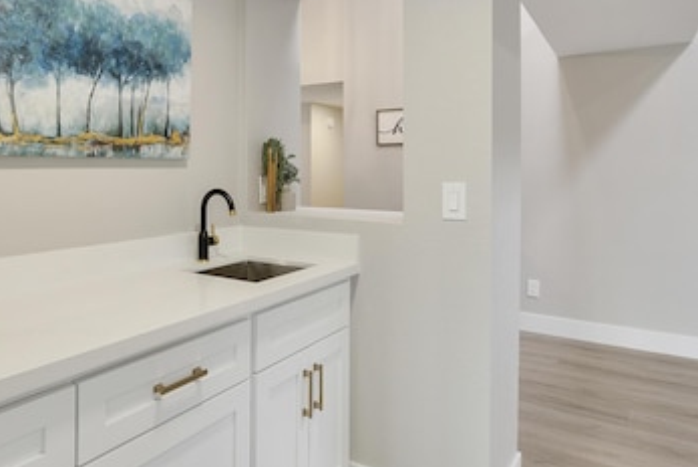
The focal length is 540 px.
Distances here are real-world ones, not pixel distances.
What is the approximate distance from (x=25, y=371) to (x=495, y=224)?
152 cm

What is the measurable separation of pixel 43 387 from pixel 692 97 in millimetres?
4365

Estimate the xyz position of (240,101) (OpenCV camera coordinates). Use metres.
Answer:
(-0.51, -0.62, 2.40)

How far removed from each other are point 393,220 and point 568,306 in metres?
2.86

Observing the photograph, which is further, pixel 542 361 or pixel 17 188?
pixel 542 361

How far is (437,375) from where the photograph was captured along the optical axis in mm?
2097

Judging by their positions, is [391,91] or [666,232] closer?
[666,232]

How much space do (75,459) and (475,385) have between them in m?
1.35

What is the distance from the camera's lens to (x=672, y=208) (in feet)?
13.6

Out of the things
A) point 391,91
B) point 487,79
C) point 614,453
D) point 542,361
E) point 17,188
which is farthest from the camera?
point 391,91

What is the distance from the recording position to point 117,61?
177 cm

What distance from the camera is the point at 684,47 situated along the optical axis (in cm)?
396

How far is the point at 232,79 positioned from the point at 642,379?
3.13 m

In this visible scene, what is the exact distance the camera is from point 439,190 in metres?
2.01

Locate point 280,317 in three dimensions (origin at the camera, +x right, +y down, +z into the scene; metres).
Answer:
(-0.23, 0.26, 1.74)

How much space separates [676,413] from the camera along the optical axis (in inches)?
129

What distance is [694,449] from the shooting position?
289 centimetres

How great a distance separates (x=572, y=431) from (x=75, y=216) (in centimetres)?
258

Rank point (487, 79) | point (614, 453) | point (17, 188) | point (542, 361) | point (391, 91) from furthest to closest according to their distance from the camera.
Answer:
point (391, 91) > point (542, 361) > point (614, 453) > point (487, 79) > point (17, 188)

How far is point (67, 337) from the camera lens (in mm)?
1165

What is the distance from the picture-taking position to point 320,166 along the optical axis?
703 cm

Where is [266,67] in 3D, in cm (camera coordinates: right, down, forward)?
(-41, -81, 251)

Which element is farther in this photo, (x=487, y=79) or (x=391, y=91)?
(x=391, y=91)
